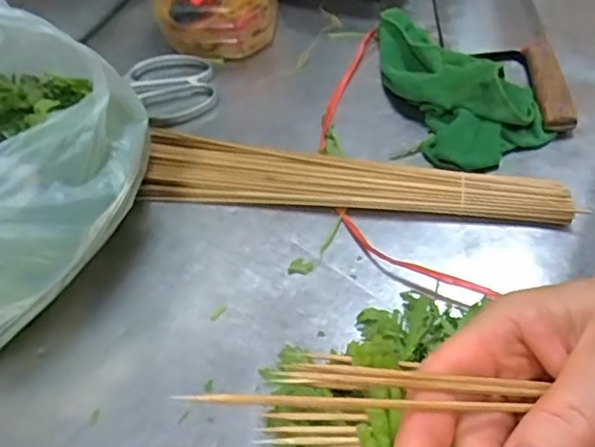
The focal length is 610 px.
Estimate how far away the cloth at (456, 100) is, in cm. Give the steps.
Edges: (396, 7), (490, 171)
Physical span ≈ 18.9 cm
Span in pixels = √((490 - 396)² + (171 - 7)²) = 189 px
Distance from the camera = focal length · physical span / span in pixels = 610 · 18.9 / 189 = 61.0 cm
